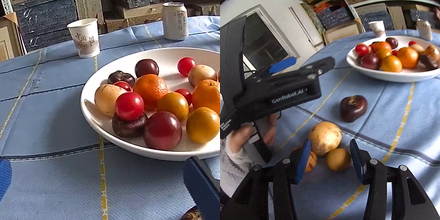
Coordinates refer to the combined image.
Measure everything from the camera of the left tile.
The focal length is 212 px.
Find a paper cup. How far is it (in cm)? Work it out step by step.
Pixel: (85, 38)
Edge pixels: (72, 39), (99, 37)
Size in pixels = √((99 - 72)² + (39 - 37)²) = 27 px
Real size ≈ 6.3 cm
Distance from the camera = focal length · real size / size in pixels = 212 · 6.3 / 27 = 49.5 cm
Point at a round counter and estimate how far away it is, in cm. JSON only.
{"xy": [44, 203], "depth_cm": 19.4}
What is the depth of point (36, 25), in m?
1.282
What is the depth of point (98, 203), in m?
0.185
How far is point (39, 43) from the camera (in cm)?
134.7
